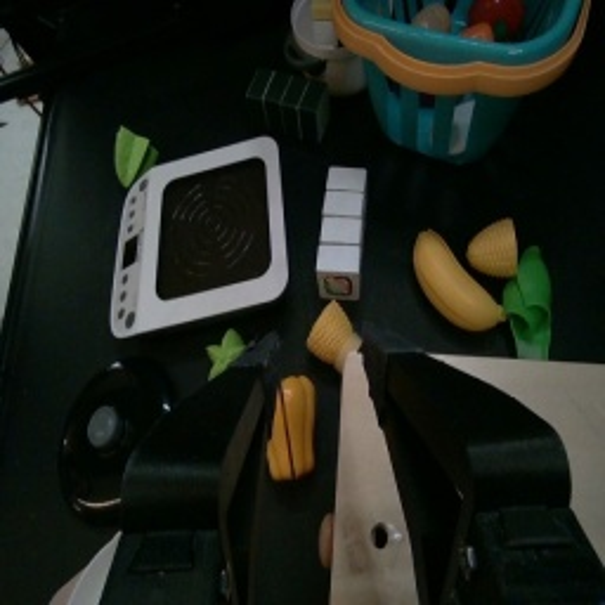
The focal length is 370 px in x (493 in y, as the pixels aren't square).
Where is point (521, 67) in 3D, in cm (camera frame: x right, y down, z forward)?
(14.5, -11.7, 24.6)

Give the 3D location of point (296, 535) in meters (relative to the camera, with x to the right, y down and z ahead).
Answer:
(-0.005, 0.122, 0.256)

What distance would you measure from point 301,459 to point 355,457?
8.7cm

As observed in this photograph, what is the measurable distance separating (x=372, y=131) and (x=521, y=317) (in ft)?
0.665

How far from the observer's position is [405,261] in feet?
1.076

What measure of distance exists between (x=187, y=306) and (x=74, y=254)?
167 millimetres

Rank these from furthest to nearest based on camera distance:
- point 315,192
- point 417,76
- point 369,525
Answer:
point 315,192 > point 417,76 > point 369,525

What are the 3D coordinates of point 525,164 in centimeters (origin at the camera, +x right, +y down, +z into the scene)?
(21.0, -9.7, 35.0)

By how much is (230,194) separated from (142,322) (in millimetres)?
117

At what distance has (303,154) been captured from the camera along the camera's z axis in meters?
0.392

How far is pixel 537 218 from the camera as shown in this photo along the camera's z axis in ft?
1.068

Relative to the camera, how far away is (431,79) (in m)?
0.255

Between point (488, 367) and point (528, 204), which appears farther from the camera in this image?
point (528, 204)

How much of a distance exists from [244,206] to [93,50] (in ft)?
1.057

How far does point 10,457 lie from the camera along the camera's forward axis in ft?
1.013

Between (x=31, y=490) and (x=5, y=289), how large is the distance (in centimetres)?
17.0

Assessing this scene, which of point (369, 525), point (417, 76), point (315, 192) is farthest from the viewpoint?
point (315, 192)

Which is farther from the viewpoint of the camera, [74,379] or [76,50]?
[76,50]

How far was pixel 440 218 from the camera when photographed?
1.115ft

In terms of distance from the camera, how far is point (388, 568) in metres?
0.165

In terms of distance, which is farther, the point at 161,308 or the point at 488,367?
the point at 161,308

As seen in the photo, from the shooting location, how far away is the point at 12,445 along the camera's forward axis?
31.3 cm

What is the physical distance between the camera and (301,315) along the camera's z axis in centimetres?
32.1
